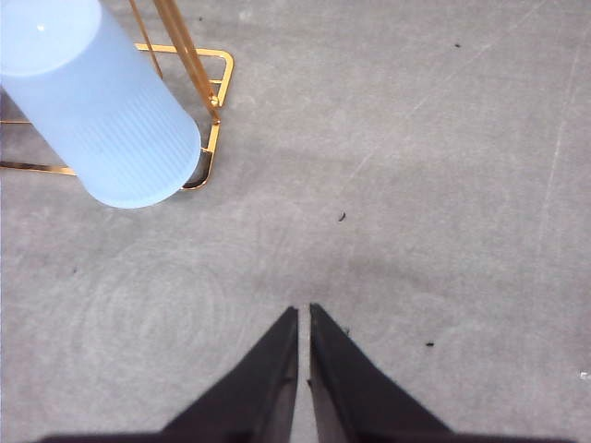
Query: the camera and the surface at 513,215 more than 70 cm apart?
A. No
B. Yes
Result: A.
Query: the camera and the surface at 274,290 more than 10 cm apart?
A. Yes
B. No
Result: A.
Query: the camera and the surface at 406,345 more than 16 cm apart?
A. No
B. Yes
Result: B.
